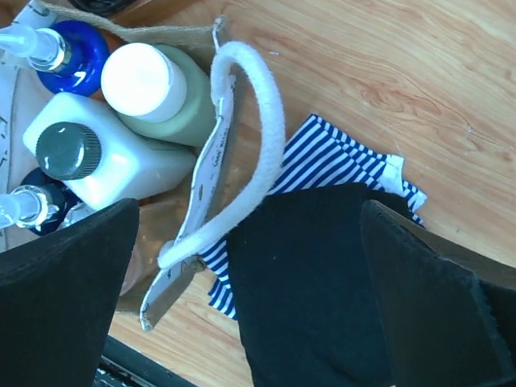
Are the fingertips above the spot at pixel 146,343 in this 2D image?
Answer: Yes.
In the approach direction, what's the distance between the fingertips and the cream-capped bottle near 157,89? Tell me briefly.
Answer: Roughly 10.7 centimetres.
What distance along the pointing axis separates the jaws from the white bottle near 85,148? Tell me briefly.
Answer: 6.8 centimetres from the fingertips.
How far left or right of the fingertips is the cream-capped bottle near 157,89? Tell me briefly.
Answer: Close to 6.1 centimetres to the left.
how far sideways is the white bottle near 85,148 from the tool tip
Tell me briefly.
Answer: Estimate: 10.0 centimetres to the left.
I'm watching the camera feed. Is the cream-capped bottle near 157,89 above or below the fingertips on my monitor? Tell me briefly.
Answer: The cream-capped bottle near 157,89 appears above the fingertips in the camera image.
